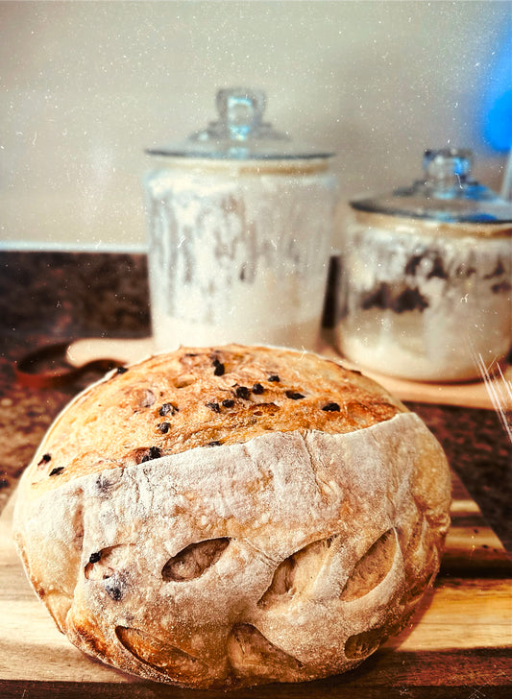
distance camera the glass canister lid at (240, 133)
68.8 centimetres
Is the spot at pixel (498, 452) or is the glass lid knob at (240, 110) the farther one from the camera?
The spot at pixel (498, 452)
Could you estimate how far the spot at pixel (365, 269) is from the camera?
85.4 centimetres
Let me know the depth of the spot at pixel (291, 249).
72.2 centimetres
